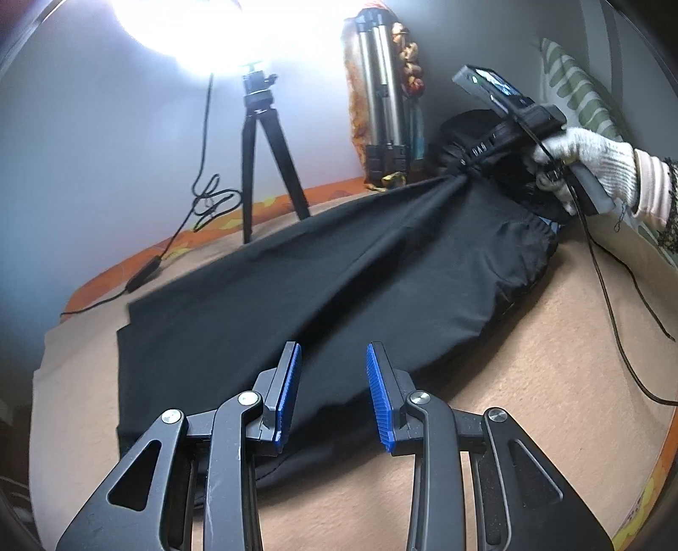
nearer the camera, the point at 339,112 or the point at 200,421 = the point at 200,421
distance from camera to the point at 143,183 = 29 cm
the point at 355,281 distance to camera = 18 cm
